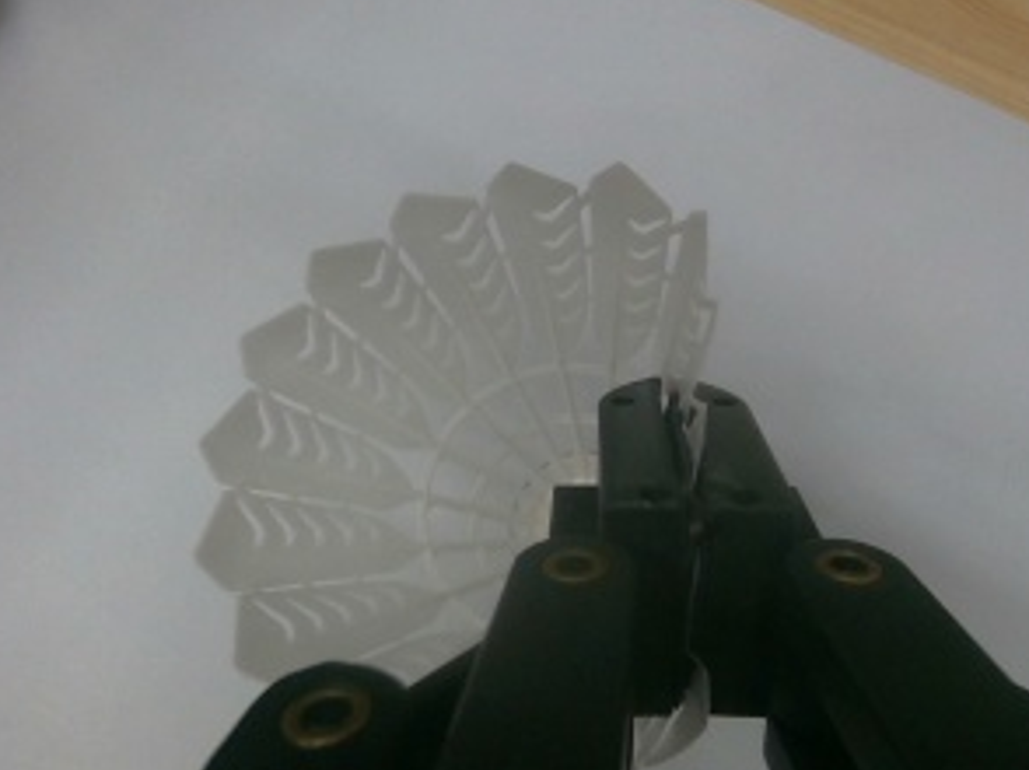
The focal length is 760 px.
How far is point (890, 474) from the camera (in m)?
0.186
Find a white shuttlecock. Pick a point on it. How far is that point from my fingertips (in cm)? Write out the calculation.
Where the fingertips would meet: pixel (650, 449), depth ~ 11.2 cm
White shuttlecock: pixel (393, 449), depth ~ 16.4 cm
Forward = object depth - fingertip depth = 16.4 - 11.2 = 5.2 cm
Right of the fingertips ~ -5.1 cm
Down from the fingertips ~ 0.3 cm
Total distance = sqrt(forward**2 + right**2 + down**2) = sqrt(5.2**2 + (-5.1)**2 + 0.3**2) = 7.3 cm
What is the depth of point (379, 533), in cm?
15.8
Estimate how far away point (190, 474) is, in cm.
17.6
